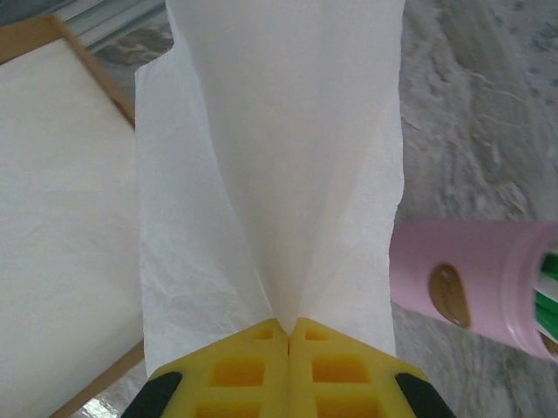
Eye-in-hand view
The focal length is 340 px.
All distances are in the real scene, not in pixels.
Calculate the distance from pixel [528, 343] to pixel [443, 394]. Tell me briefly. Around 0.204 metres.
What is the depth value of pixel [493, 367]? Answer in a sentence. Pixel [493, 367] sits about 0.432 metres away.
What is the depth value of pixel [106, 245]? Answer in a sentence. I'd say 0.253 metres.
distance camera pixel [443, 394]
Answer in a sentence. It's 0.399 metres away.
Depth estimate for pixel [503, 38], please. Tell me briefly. Close to 0.453 metres.
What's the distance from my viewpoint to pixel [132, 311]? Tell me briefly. Approximately 0.258 metres.
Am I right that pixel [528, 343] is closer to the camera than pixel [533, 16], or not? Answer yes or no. Yes.
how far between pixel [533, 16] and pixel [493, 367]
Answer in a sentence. I get 0.452 metres.
